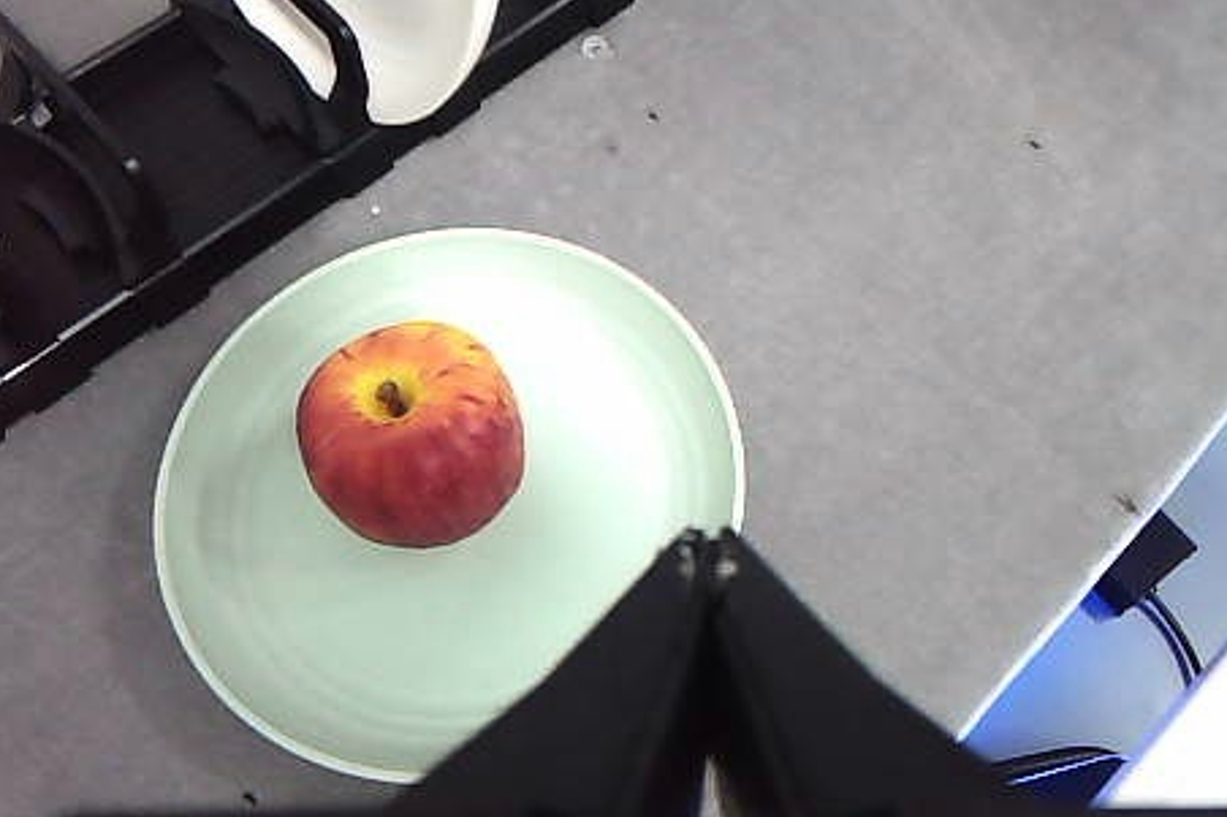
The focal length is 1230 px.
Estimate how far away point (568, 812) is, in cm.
7.6
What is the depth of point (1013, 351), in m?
0.483
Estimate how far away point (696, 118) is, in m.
0.528
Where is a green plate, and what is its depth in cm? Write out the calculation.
Location: (370, 658)
Opposite edges: (192, 658), (654, 293)
Apparent span = sqrt((654 - 192)**2 + (658 - 293)**2) = 589 px
Physical span ~ 19.7 cm
Depth = focal length * physical span / apparent span = 1230 * 19.7 / 589 = 41.1 cm
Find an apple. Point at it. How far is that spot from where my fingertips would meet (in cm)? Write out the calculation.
Where the fingertips would meet: at (705, 571), depth ~ 13.3 cm
Apple: at (405, 416), depth ~ 38.8 cm
Forward = object depth - fingertip depth = 38.8 - 13.3 = 25.5 cm
Right of the fingertips ~ -9.5 cm
Down from the fingertips ~ 0.3 cm
Distance = sqrt(forward**2 + right**2 + down**2) = sqrt(25.5**2 + (-9.5)**2 + 0.3**2) = 27.2 cm
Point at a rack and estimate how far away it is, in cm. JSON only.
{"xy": [123, 218], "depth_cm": 46.3}
